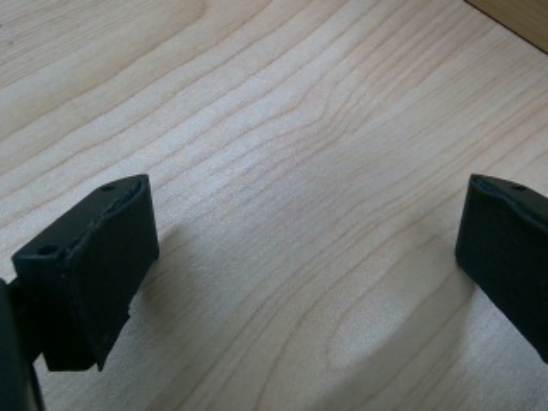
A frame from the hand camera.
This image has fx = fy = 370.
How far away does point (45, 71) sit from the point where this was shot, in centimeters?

About 12.6 centimeters.

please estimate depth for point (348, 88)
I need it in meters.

About 0.122 meters.

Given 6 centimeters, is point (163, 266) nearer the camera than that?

No.

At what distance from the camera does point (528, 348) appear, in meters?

About 0.089 meters.

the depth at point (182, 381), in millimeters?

About 87 millimeters.

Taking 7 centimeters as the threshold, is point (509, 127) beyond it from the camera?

Yes.

